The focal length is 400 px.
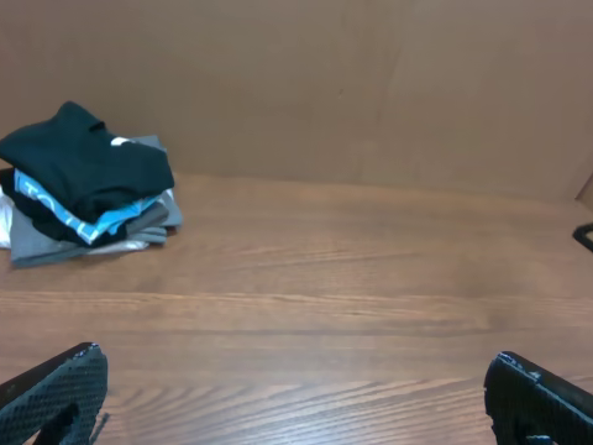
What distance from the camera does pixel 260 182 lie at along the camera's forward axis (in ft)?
3.08

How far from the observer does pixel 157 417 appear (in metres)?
0.48

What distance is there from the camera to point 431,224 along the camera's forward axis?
3.023 feet

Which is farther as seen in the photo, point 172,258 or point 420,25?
point 420,25

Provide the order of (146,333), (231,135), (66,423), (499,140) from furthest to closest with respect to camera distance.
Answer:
(499,140) > (231,135) > (146,333) > (66,423)

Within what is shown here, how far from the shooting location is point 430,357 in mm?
621

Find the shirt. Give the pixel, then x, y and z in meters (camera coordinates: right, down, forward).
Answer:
(88, 161), at (-0.327, -0.096, 0.630)

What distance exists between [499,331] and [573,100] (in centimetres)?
62.6

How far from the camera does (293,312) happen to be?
0.65 metres

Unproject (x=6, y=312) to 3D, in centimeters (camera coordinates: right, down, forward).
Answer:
(-40.7, 12.6, 56.1)

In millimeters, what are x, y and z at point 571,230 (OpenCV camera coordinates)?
(702, 21, 1009)

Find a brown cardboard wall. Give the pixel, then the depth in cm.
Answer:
(398,85), 85.8 cm

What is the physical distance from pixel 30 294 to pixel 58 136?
25.8 cm

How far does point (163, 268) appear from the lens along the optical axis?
2.215ft

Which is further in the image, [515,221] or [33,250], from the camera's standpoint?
[515,221]

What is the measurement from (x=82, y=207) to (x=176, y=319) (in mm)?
214

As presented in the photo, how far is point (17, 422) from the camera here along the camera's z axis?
6.7cm

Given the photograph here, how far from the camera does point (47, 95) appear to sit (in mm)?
774

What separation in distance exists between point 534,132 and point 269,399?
902mm
